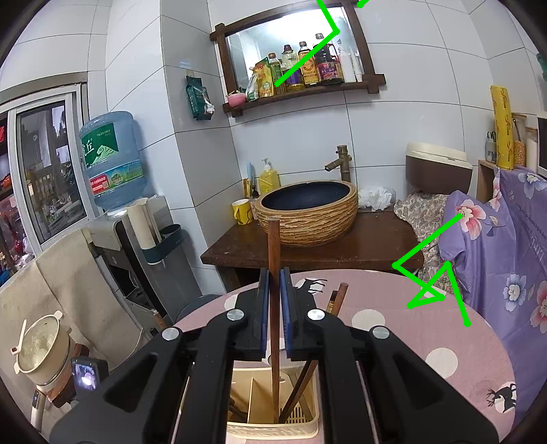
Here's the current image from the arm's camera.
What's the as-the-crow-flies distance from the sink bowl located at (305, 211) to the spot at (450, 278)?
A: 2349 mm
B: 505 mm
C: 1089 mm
B: 505 mm
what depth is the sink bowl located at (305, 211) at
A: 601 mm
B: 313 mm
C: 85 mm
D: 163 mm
A: 601 mm
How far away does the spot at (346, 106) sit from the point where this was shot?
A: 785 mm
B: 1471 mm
A: 785 mm
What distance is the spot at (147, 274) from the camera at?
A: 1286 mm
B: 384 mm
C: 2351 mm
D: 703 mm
D: 703 mm
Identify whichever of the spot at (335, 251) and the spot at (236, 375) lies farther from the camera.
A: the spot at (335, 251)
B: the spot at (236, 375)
A: the spot at (335, 251)
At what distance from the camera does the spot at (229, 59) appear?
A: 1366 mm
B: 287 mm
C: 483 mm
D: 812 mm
D: 812 mm
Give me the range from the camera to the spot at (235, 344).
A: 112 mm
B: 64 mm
B: 64 mm
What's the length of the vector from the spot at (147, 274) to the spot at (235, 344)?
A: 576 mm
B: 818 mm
B: 818 mm
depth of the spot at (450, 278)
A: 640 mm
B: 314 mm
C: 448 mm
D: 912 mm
C: 448 mm
